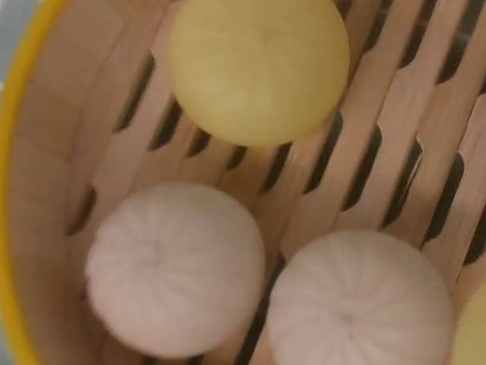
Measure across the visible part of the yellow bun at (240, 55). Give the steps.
Actual span ≈ 5.3 cm
Edges: (168, 55), (348, 55)
Span in the image = 348 - 168 = 180 px
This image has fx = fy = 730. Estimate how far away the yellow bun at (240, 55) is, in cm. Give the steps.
Distance from the camera = focal length · actual span / span in the image = 730 · 5.3 / 180 = 21.5 cm
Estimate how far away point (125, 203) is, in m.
0.207
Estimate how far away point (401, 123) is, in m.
0.231
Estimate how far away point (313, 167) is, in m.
0.236
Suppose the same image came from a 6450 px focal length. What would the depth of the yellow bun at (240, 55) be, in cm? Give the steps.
Distance from the camera = focal length · actual span / span in the image = 6450 · 5.3 / 180 = 189.9 cm
